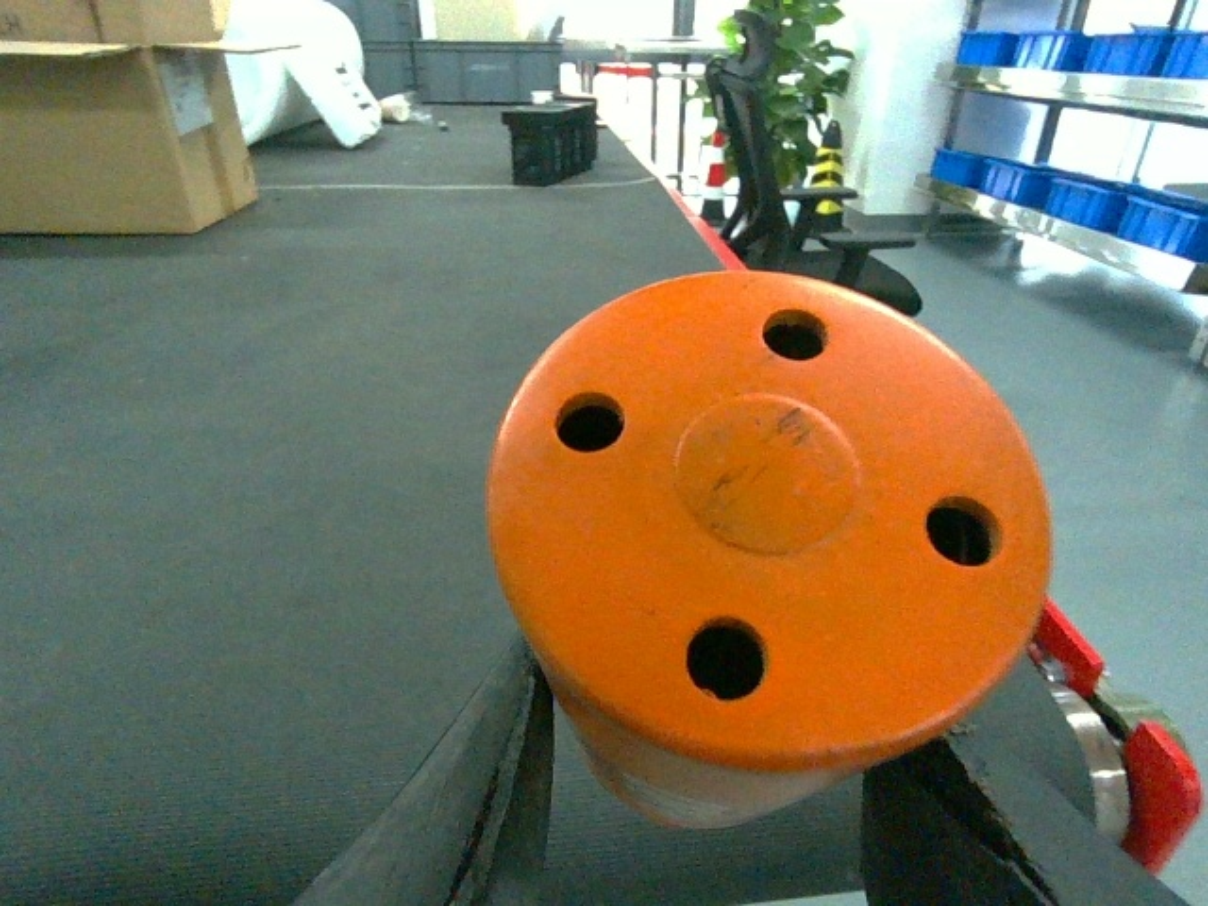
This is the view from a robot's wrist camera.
Relative to the camera, the orange cap @ (771, 521) sits at a depth of 6 centimeters.
The orange cap @ (771, 521) measures 5 centimeters across.
